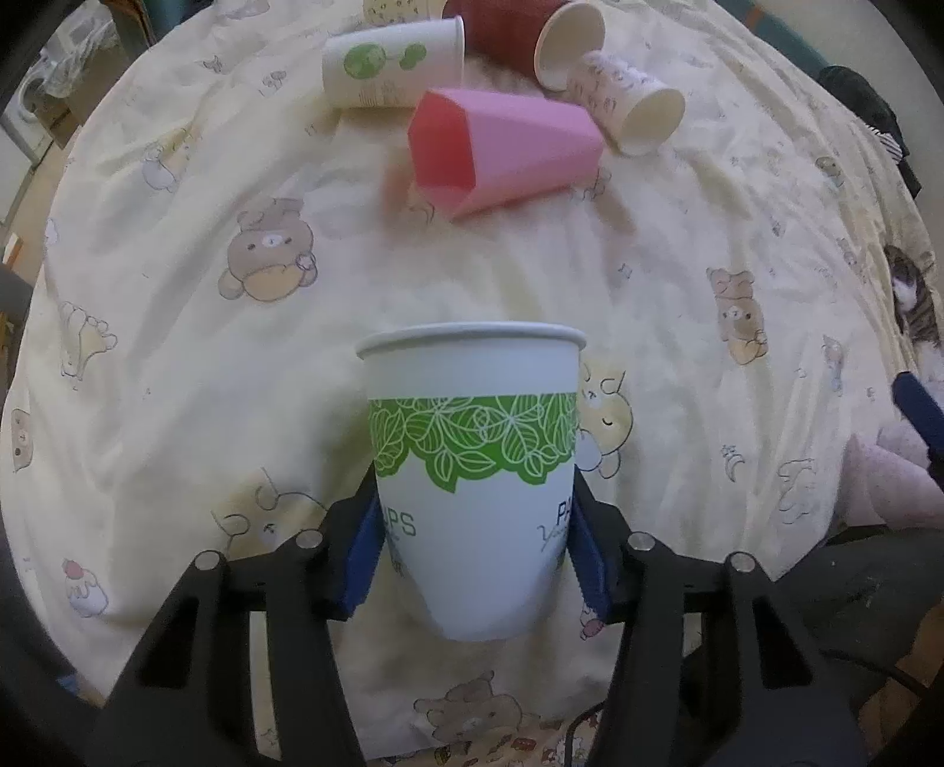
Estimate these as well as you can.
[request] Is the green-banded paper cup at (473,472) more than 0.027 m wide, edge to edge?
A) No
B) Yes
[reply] B
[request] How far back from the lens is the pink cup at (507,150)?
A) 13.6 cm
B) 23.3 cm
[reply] A
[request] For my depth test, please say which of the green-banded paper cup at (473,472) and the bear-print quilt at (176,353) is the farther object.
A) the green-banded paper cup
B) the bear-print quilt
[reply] B
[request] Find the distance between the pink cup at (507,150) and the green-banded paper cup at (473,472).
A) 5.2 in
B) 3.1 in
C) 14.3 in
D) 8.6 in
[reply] A
